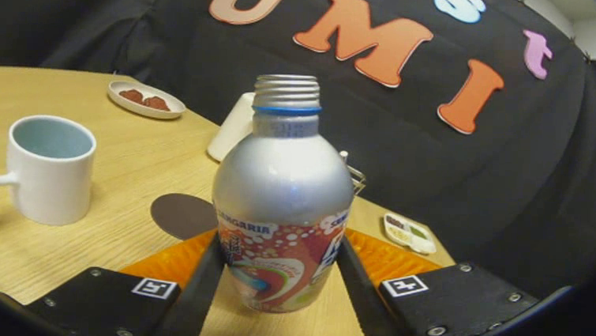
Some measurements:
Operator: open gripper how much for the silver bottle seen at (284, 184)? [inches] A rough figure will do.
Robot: 2 inches
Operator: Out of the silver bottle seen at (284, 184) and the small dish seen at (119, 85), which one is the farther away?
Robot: the small dish
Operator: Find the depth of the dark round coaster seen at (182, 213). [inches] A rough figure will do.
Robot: 11 inches
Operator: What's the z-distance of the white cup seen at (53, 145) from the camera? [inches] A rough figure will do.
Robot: 6 inches
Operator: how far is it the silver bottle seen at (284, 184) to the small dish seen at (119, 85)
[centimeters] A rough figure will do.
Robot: 59 centimeters
